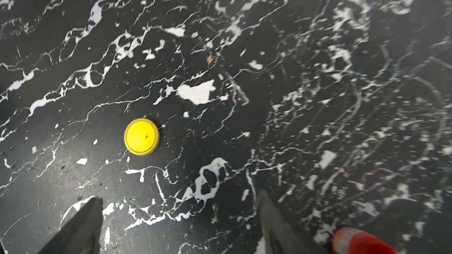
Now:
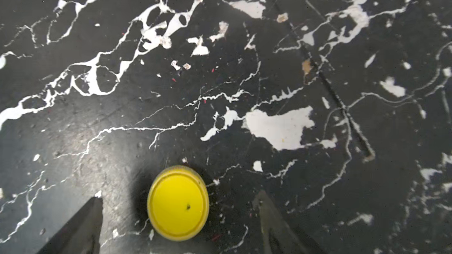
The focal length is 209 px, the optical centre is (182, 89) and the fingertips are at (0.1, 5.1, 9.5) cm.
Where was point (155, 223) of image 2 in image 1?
[128, 147]
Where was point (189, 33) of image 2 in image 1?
[143, 47]
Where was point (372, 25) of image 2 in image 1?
[242, 34]
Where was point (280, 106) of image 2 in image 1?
[196, 81]
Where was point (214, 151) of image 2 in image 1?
[161, 109]
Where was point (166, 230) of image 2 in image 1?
[135, 150]
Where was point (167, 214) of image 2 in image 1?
[135, 141]
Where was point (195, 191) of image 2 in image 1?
[150, 128]
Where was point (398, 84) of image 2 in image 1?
[258, 63]
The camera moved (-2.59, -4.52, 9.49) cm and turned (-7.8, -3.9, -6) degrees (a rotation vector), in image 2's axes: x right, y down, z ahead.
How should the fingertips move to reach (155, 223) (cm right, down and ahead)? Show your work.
Match in image 1: (128, 147)
Lens distortion: small
Corrected for the turn = (128, 147) rotated by (7.8, 3.9, 6) degrees = (140, 112)
Parallax in y = 112 − 223 = -111 px
Pixels from centre = 112 − 89 = 23 px
Depth = (focal length × move down − pixels from centre × move ahead) / parallax = (209 × (-4.52) − 23 × 9.49) / (-111) = (-944.68 − 218.27) / (-111) = -1162.95 / (-111) = 10.5 cm
Right of the camera ≈ -1.4 cm
Down from the camera ≈ 6.3 cm
Offset = (right, down, depth) − fingertips = (-1.4, 6.3, 10.5) − (0.1, 5.1, 9.5) = (-1.5, 1.2, 1.0) cm
Is that point where the fingertips would close? maybe
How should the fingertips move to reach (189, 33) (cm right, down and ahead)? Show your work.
Match in image 1: (143, 47)
Lens distortion: small
Corrected for the turn = (143, 47) rotated by (7.8, 3.9, 6) degrees = (163, 14)
Parallax in x = 163 − 189 = -26 px
Pixels from centre = 163 − 182 = -19 px
Depth = (focal length × move right − pixels from centre × move ahead) / parallax = (209 × (-2.59) − (-19) × 9.49) / (-26) = (-541.31 − (-180.31)) / (-26) = -361 / (-26) = 13.9 cm
Right of the camera ≈ 0.5 cm
Down from the camera ≈ -3.5 cm
Offset = (right, down, depth) − fingertips = (0.5, -3.5, 13.9) − (0.1, 5.1, 9.5) = (0.4, -8.6, 4.4) cm
Is that point where the fingertips would close? no
